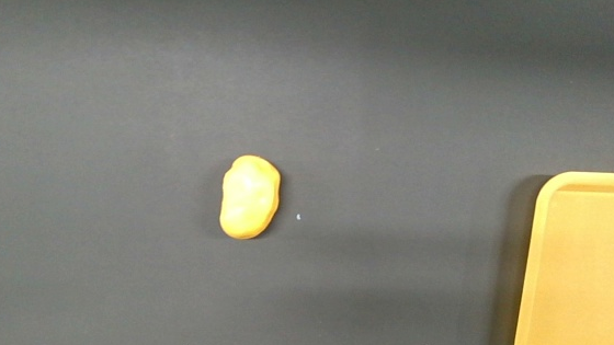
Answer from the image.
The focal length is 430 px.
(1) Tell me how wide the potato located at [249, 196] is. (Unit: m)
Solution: 0.06 metres.
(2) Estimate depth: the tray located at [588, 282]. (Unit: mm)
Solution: 517 millimetres.
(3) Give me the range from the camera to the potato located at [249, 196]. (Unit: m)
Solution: 0.46 metres.
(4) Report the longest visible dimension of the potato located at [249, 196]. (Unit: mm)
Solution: 91 millimetres.
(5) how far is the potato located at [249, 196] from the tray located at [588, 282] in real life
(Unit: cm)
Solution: 43 centimetres.
